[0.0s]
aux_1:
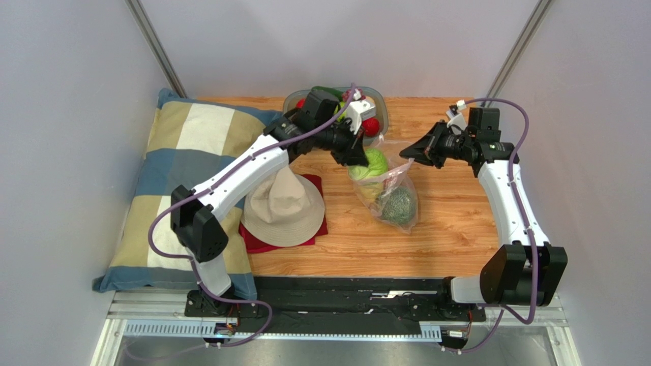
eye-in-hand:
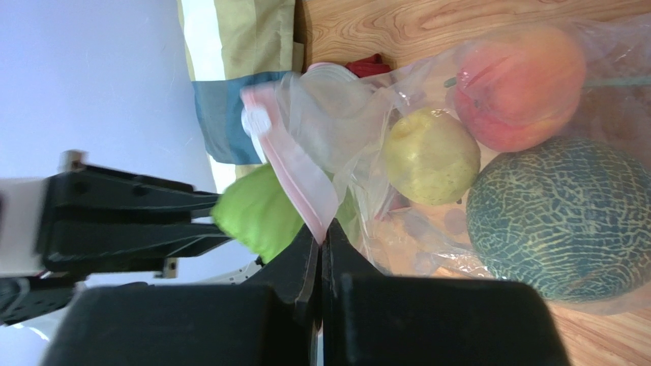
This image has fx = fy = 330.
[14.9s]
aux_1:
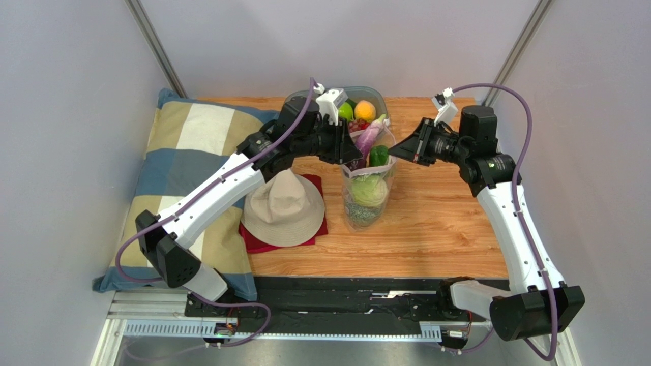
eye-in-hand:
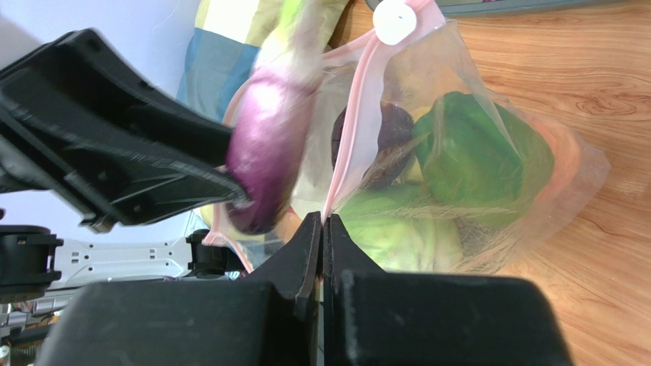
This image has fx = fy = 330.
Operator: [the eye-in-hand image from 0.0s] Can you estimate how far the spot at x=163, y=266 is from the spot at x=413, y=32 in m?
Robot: About 0.363 m, straight-line.
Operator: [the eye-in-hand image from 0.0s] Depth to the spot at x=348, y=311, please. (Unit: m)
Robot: That's 0.032 m.
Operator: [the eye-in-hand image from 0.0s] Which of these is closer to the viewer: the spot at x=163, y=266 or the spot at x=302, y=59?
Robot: Closer: the spot at x=163, y=266
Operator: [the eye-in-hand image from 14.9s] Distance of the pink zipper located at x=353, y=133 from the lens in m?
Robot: 0.130 m from the camera.
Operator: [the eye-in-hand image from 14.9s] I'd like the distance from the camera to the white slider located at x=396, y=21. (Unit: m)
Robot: I'd estimate 0.131 m.
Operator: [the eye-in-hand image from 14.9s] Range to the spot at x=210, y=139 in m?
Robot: 0.206 m or so.
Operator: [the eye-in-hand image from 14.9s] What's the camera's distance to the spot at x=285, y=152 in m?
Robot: Looks like 0.189 m.
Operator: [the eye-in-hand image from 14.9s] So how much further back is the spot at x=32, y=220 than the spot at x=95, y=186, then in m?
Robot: by 0.529 m
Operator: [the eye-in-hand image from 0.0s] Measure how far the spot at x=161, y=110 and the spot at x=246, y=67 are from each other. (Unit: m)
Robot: roughly 0.346 m
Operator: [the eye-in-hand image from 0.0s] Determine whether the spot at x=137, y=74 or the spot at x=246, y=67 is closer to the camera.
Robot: The spot at x=246, y=67 sits closer.
